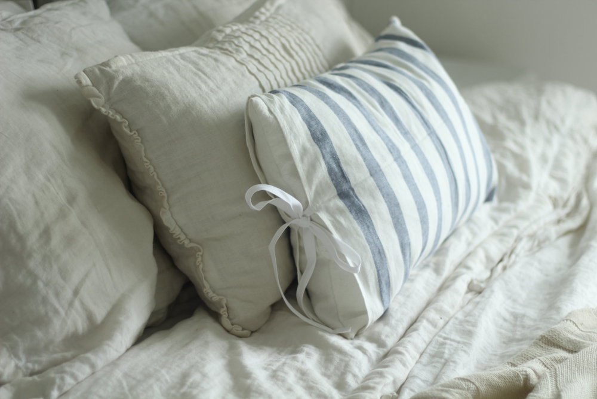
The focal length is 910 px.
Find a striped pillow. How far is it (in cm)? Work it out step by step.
Pixel: (368, 173)
Edge pixels: (327, 328), (406, 29)
Size in the image = sqrt((406 - 327)^2 + (328 - 29)^2) = 309 px
Actual size ≈ 35.6 cm
Distance from the camera = focal length * actual size / size in the image = 910 * 35.6 / 309 = 104.8 cm
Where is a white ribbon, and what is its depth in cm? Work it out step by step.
Pixel: (308, 244)
Edge pixels: (268, 184), (348, 331)
Size in the image = sqrt((348 - 268)^2 + (331 - 184)^2) = 167 px
Actual size ≈ 18.4 cm
Distance from the camera = focal length * actual size / size in the image = 910 * 18.4 / 167 = 100.3 cm
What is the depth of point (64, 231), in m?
0.963
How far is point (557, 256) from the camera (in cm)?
125.0
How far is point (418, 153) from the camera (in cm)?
111.8
